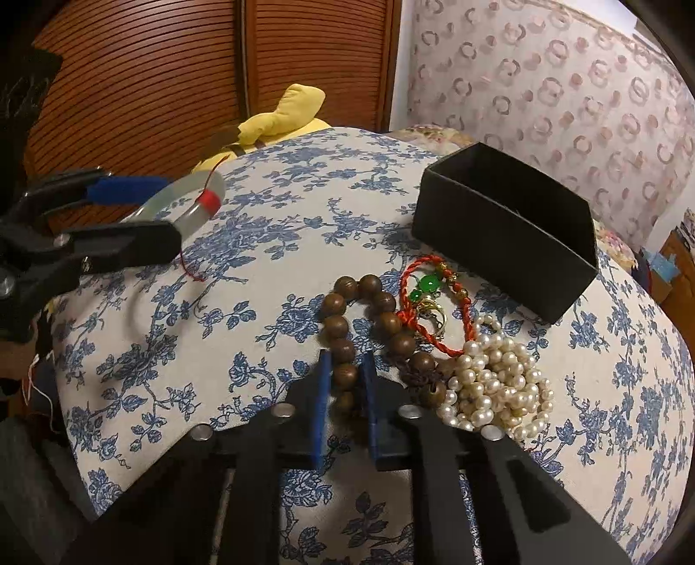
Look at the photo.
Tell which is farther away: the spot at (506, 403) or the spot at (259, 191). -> the spot at (259, 191)
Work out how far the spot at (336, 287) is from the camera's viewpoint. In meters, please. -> 0.151 meters
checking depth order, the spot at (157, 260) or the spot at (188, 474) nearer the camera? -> the spot at (188, 474)
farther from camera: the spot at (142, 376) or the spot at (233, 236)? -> the spot at (233, 236)
